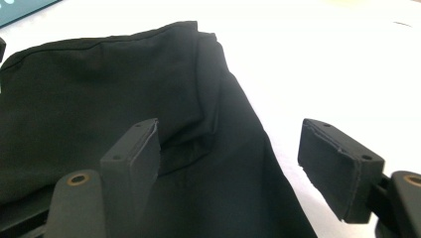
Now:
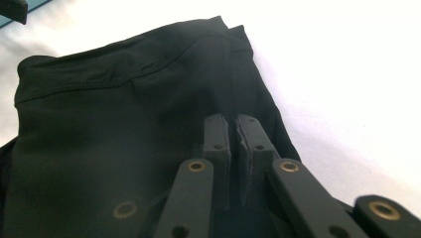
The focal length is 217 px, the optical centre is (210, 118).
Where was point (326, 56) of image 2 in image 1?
[314, 82]
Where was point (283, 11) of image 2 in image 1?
[269, 36]
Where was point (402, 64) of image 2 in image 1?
[385, 92]
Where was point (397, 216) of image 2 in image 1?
on the gripper
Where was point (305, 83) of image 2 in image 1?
[296, 110]
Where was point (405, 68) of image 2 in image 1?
[388, 96]
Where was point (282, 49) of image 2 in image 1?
[271, 74]
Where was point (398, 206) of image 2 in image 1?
on the gripper
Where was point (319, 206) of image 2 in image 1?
on the gripper
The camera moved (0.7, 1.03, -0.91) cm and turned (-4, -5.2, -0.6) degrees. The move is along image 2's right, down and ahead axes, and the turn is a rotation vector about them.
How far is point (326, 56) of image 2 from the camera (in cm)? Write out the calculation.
Same point in image 1: (314, 82)
Lens distortion: small
With the camera's turn undone = (314, 82) rotated by (4, 5.2, 0.6) degrees = (342, 65)
Disparity in x = 342 − 326 = 16 px
Pixels from centre = 342 − 210 = 132 px
Depth = (focal length × move right − pixels from centre × move ahead) / disparity = (217 × 0.7 − 132 × (-0.91)) / 16 = (151.9 − (-120.12)) / 16 = 272.02 / 16 = 17.0 cm
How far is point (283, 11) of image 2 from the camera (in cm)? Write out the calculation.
Same point in image 1: (269, 36)
Lens distortion: small
With the camera's turn undone = (269, 36) rotated by (4, 5.2, 0.6) degrees = (294, 16)
Disparity in x = 294 − 283 = 11 px
Pixels from centre = 294 − 210 = 84 px
Depth = (focal length × move right − pixels from centre × move ahead) / disparity = (217 × 0.7 − 84 × (-0.91)) / 11 = (151.9 − (-76.44)) / 11 = 228.34 / 11 = 20.8 cm
